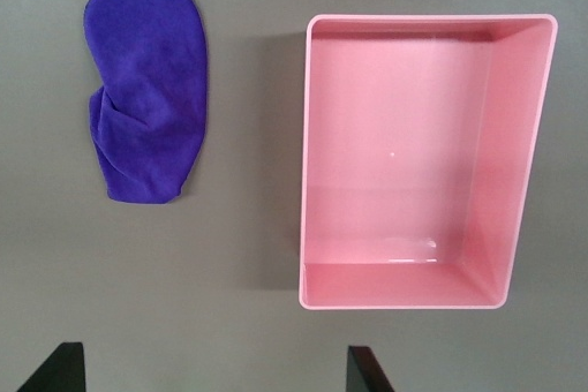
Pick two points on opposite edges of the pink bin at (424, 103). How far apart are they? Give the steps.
Real size: about 24.8 cm
Edges: (303, 158), (530, 164)
Apparent size = sqrt((530 - 303)^2 + (164 - 158)^2) = 227 px
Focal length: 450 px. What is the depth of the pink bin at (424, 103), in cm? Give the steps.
Distance from the camera = focal length * real size / apparent size = 450 * 24.8 / 227 = 49.2 cm
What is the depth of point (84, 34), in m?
0.512
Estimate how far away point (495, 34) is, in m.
0.502
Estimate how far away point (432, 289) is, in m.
0.546
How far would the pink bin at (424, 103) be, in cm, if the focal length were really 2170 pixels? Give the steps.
Distance from the camera = focal length * real size / apparent size = 2170 * 24.8 / 227 = 237.1 cm
